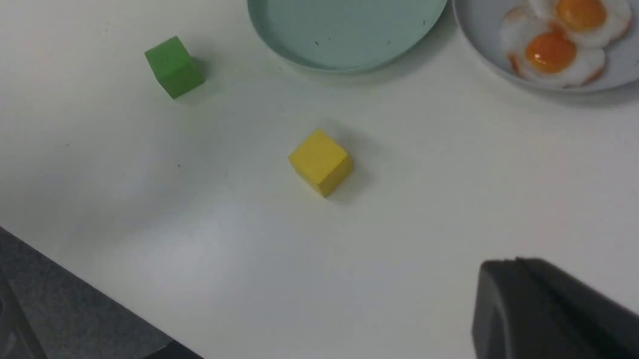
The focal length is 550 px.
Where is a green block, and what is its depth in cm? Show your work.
Location: (179, 75)
Edge pixels: (160, 44), (187, 91)
Apparent size = √((187 − 160)² + (91 − 44)²) = 54 px
Real size ≈ 4.8 cm
Depth = focal length × real size / apparent size = 550 × 4.8 / 54 = 48.9 cm
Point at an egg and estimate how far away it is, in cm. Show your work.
Location: (549, 60)
Edge pixels: (500, 27), (591, 80)
Apparent size = √((591 − 500)² + (80 − 27)²) = 105 px
Real size ≈ 8.5 cm
Depth = focal length × real size / apparent size = 550 × 8.5 / 105 = 44.5 cm
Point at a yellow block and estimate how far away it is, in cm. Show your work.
Location: (321, 161)
Edge pixels: (302, 142), (341, 181)
Apparent size = √((341 − 302)² + (181 − 142)²) = 55 px
Real size ≈ 4.5 cm
Depth = focal length × real size / apparent size = 550 × 4.5 / 55 = 45.0 cm
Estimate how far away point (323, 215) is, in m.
0.450
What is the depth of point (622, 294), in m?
0.388
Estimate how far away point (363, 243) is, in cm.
43.5
